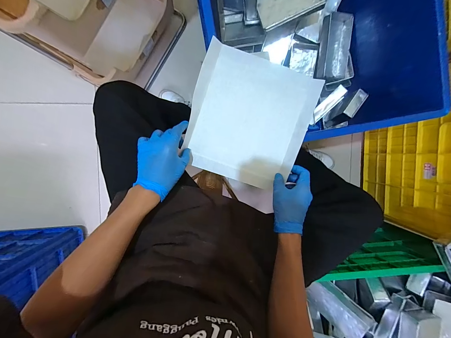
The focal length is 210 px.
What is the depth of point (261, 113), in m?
0.463
